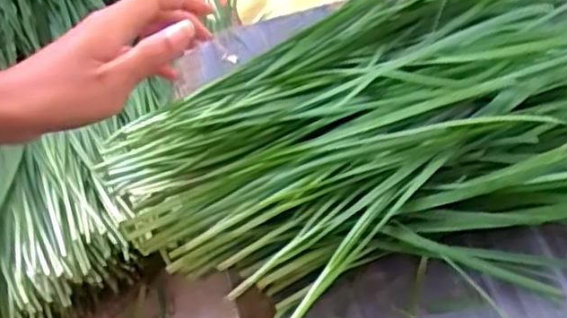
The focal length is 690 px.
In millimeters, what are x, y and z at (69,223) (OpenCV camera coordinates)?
(-212, 64, 690)

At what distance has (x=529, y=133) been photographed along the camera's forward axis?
454 millimetres

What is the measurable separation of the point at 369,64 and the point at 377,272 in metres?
0.145

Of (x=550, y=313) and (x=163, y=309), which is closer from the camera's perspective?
(x=550, y=313)

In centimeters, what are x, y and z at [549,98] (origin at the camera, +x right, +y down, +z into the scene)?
(18.1, -4.1, 46.5)

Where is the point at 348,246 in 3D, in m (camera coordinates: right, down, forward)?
(0.038, 0.052, 0.403)

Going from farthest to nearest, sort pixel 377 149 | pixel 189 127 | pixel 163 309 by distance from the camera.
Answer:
1. pixel 163 309
2. pixel 189 127
3. pixel 377 149

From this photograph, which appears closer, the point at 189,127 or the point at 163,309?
the point at 189,127

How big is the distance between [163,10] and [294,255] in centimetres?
16.3

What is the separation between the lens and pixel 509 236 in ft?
1.459

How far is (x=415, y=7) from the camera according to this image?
523 millimetres

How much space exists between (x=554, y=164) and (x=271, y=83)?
0.644ft

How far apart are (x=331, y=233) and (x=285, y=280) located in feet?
0.152

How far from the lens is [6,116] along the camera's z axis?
343mm

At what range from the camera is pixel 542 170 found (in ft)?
1.372

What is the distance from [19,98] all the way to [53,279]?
0.378m

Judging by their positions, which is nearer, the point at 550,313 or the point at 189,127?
the point at 550,313

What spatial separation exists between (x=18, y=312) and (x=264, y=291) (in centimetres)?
35.7

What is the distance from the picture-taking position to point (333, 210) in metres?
0.412

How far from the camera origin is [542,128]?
0.456 m

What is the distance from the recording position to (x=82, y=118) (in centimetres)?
34.8

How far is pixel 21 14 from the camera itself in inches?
33.62

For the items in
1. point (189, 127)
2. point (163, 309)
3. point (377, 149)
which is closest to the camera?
point (377, 149)
